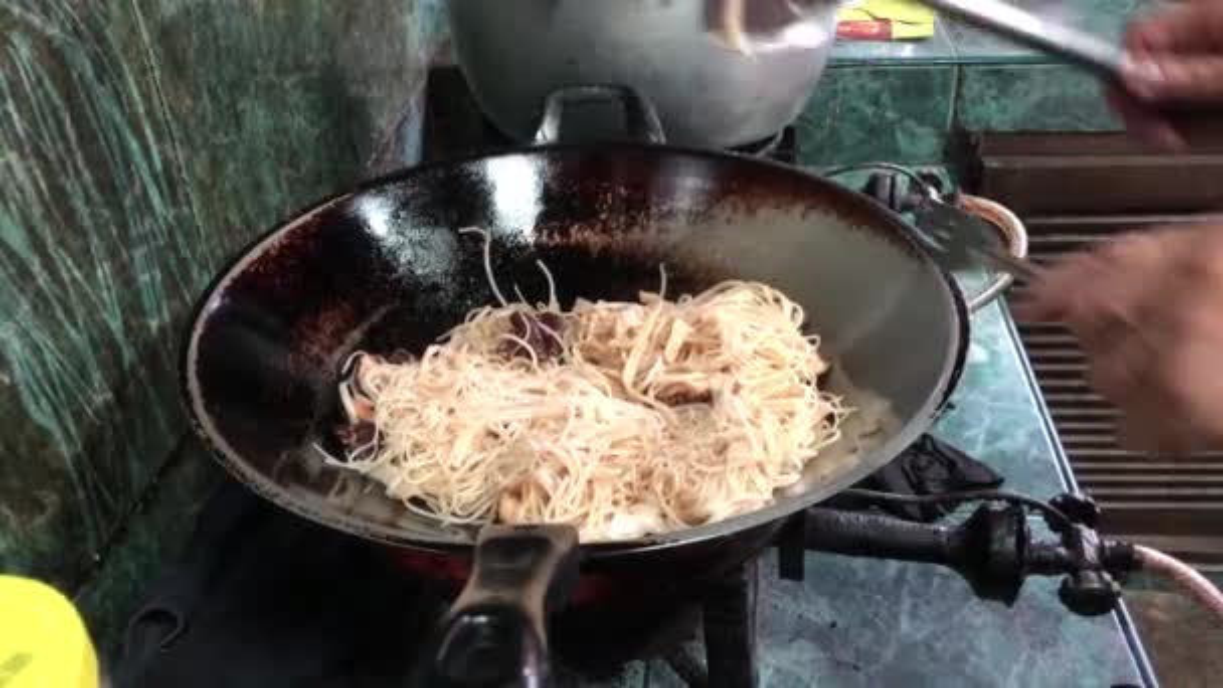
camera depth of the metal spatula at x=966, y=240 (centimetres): 84
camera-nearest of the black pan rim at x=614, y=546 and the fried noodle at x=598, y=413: black pan rim
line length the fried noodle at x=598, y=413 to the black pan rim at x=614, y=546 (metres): 0.17
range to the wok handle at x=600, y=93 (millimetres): 952
